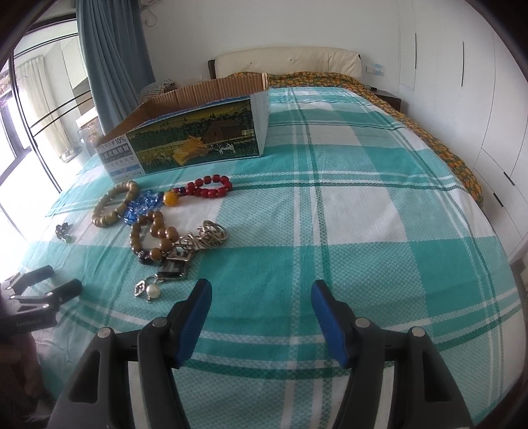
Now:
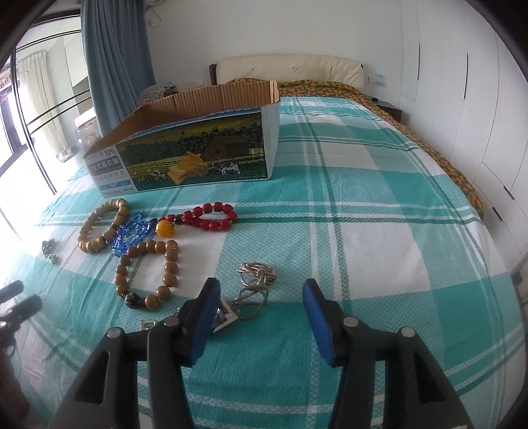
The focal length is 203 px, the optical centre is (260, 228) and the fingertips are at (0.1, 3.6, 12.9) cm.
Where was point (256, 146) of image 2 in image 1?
[248, 128]
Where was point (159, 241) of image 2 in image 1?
[165, 211]
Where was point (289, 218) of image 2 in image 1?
[276, 185]
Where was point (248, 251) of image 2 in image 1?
[241, 210]
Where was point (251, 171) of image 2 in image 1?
[244, 150]
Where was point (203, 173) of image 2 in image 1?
[203, 154]
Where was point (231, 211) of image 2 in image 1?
[227, 181]
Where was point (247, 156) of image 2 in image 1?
[240, 136]
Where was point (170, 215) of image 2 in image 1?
[175, 188]
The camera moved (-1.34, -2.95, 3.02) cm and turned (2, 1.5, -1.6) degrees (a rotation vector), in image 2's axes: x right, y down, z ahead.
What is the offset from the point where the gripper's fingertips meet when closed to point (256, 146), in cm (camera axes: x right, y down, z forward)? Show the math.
Same point in image 1: (248, 128)
Lens distortion: too large to triangulate
Depth by eye ≈ 19.9 cm
Right of the camera ≈ -0.3 cm
Down from the camera ≈ -8.5 cm
From the fingertips = (right, down, depth) - fingertips = (-0.3, -8.5, 19.9) - (0.1, 3.6, 12.9) = (-0.4, -12.1, 7.0) cm
Is that point where the fingertips would close? no
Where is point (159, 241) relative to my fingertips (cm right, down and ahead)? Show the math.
Same point in image 1: (165, 211)
Lens distortion: too large to triangulate
Depth by eye ≈ 16.6 cm
Right of the camera ≈ -9.0 cm
Down from the camera ≈ 1.2 cm
From the fingertips = (right, down, depth) - fingertips = (-9.0, 1.2, 16.6) - (0.1, 3.6, 12.9) = (-9.1, -2.4, 3.7) cm
Is that point where the fingertips would close? no
